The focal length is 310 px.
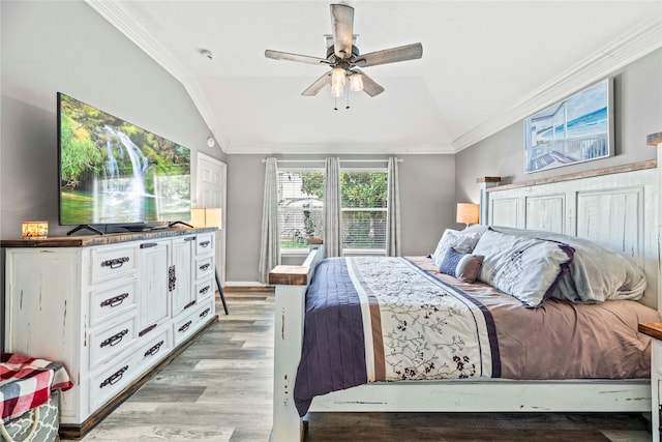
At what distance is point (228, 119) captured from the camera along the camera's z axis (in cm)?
453

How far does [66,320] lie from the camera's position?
166 cm

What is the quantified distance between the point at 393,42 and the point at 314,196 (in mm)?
2748

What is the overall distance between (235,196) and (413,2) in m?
3.74

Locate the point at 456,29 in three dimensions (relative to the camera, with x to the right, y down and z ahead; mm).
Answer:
(1078, -1642, 2668)

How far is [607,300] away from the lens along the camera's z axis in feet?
5.67

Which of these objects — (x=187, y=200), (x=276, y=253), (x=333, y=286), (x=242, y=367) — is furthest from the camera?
(x=276, y=253)

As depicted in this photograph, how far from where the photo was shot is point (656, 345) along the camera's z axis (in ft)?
4.69

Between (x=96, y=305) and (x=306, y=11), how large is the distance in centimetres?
256

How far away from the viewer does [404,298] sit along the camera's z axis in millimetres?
1751

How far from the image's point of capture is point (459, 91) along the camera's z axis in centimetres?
360

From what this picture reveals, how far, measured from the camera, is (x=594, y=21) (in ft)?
6.66

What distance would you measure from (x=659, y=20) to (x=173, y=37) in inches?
141

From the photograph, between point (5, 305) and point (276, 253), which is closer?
point (5, 305)

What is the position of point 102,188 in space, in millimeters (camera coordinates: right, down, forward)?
(-1586, -223, 2162)

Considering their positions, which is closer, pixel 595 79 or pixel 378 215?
pixel 595 79

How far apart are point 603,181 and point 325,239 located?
3.52 m

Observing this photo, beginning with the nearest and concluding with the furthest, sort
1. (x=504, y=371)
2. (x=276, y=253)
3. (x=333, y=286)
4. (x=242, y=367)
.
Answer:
(x=504, y=371)
(x=333, y=286)
(x=242, y=367)
(x=276, y=253)

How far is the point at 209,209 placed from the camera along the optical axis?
3.85 metres

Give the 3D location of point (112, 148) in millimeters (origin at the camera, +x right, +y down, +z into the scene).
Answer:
(-1572, -520, 2234)

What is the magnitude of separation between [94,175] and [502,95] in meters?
3.66

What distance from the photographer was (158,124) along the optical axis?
3.19m

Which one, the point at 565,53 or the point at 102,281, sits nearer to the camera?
the point at 102,281
